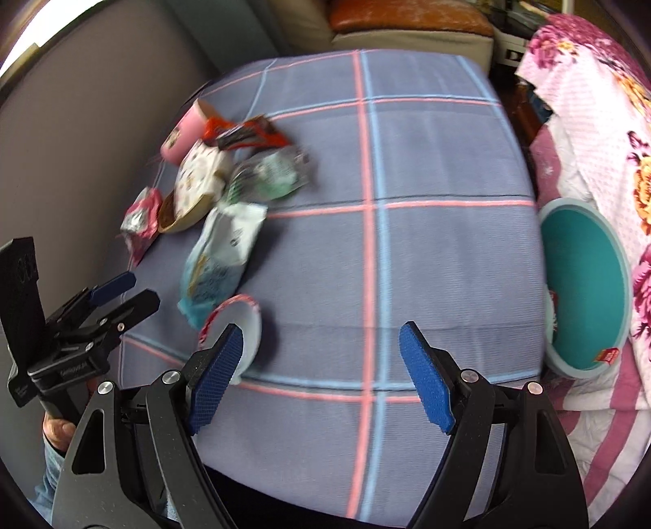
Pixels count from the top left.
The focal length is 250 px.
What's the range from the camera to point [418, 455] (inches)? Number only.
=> 5.6
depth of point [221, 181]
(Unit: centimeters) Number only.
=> 23.3
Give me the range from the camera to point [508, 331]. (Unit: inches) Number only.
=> 5.9
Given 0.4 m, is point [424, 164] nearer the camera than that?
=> Yes.
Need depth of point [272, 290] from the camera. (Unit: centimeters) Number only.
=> 21.6
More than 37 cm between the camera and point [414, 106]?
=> No.
